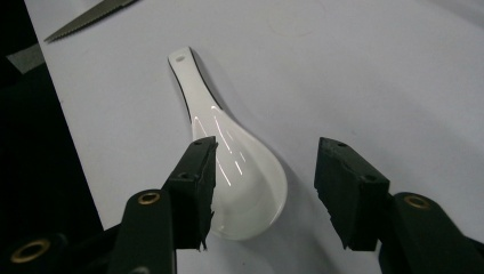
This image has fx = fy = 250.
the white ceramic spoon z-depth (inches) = 4.7
